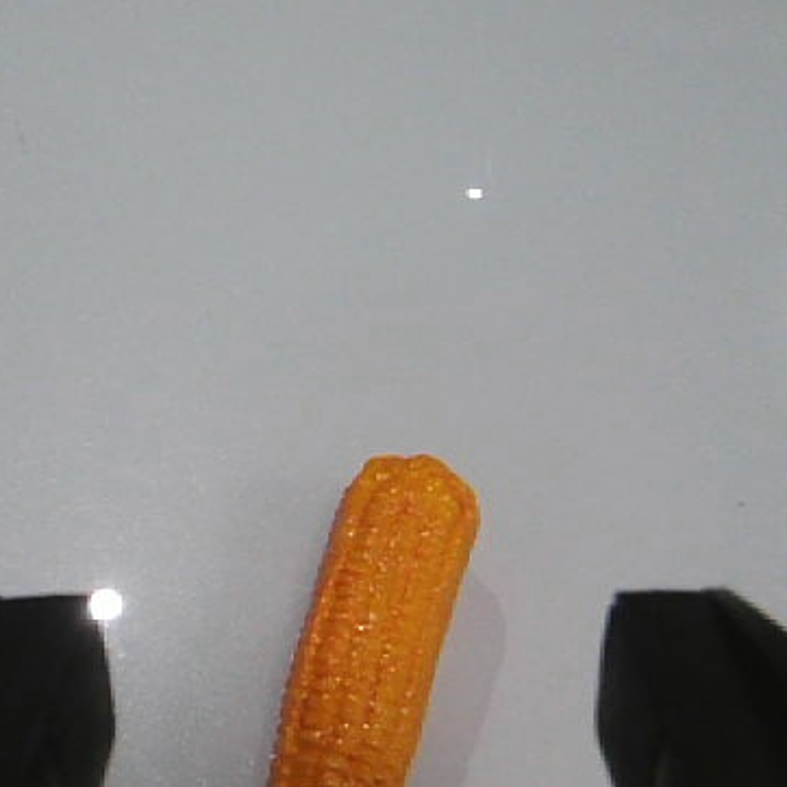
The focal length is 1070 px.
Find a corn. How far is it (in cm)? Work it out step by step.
Pixel: (409, 514)
Opposite edges: (297, 654), (429, 690)
Apparent size = sqrt((429 - 297)^2 + (690 - 654)^2) = 137 px
Actual size ≈ 4.0 cm
Depth = focal length * actual size / apparent size = 1070 * 4.0 / 137 = 31.2 cm
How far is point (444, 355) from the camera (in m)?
0.444
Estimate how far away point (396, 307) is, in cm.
46.2
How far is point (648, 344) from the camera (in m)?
0.450
